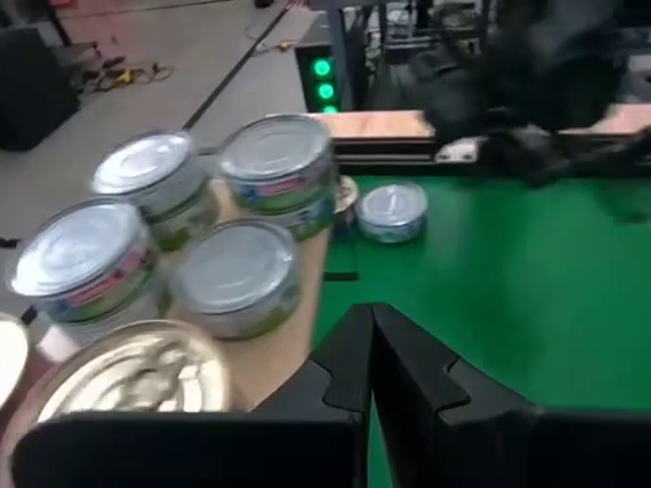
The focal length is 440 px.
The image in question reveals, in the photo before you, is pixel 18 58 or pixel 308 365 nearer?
pixel 308 365

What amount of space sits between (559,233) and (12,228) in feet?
8.363

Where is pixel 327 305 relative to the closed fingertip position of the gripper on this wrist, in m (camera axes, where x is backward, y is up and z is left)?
(-0.367, -0.047, 0.010)

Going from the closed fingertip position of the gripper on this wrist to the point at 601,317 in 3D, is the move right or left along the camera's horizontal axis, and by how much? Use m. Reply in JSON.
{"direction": "right", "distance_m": 0.249}

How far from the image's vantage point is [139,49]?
394.6 centimetres

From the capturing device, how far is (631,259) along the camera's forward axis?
446 mm

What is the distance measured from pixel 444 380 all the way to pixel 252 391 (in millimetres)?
217

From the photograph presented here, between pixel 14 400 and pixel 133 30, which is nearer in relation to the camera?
pixel 14 400

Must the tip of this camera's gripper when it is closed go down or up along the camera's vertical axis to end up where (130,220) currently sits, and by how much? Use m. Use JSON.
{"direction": "up", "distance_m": 0.036}

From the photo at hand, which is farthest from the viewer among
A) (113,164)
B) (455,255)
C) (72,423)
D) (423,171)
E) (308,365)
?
(423,171)

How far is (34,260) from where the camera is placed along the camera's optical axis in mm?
272

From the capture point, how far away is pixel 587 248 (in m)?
0.467

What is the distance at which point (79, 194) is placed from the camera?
7.786 ft

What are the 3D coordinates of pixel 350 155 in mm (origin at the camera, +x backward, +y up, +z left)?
(-657, 133, -37)

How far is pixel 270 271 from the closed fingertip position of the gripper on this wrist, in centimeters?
18.5

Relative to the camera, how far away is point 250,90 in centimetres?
300.6

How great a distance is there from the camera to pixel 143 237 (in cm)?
29.5

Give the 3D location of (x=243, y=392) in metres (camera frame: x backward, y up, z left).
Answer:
(-0.260, -0.088, 0.049)

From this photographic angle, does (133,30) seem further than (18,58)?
Yes

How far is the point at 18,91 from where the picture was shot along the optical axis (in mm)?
2729

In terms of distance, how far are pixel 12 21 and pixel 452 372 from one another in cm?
410.2

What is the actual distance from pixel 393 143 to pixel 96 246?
47.4 centimetres

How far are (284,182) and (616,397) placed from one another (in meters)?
0.321

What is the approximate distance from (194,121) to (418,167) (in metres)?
2.490

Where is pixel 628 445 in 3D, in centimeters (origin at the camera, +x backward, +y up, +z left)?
(-3.4, -1.6, -2.4)

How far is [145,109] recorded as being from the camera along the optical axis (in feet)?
9.956

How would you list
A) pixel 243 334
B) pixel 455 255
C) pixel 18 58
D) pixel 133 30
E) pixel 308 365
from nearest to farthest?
pixel 308 365 → pixel 243 334 → pixel 455 255 → pixel 18 58 → pixel 133 30
